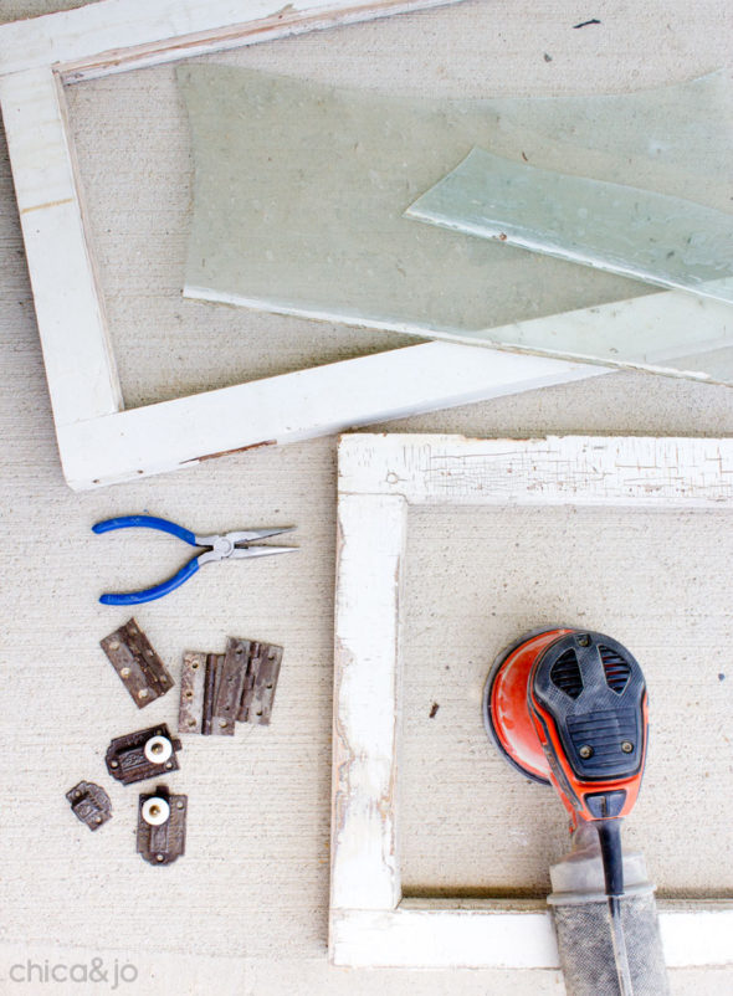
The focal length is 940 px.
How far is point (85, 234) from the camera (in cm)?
71.8
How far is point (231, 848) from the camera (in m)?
0.74
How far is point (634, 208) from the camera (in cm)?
72.1
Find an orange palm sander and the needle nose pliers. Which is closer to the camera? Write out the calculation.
Orange palm sander: at (575, 738), depth ~ 63.7 cm
Needle nose pliers: at (214, 550), depth ~ 73.2 cm
Comparison: 63.7 < 73.2
Closer: orange palm sander
